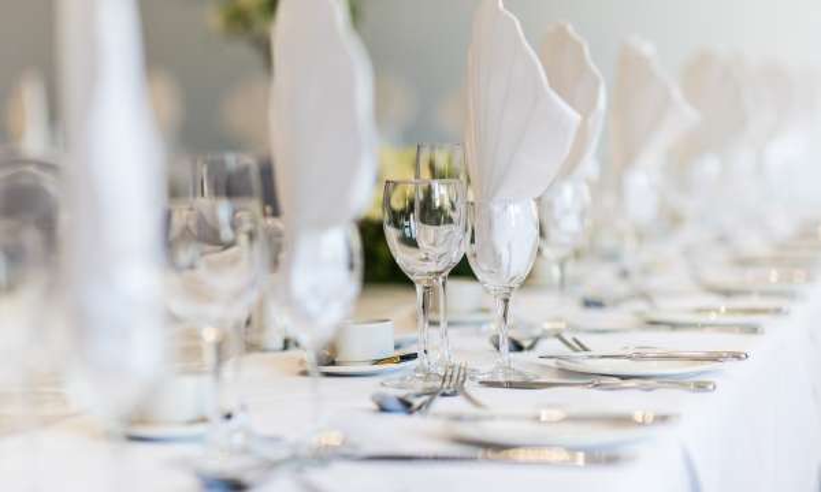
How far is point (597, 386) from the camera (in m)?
1.703
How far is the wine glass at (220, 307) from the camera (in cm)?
147.0
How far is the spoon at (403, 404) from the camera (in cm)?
162.3
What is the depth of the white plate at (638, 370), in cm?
175.5
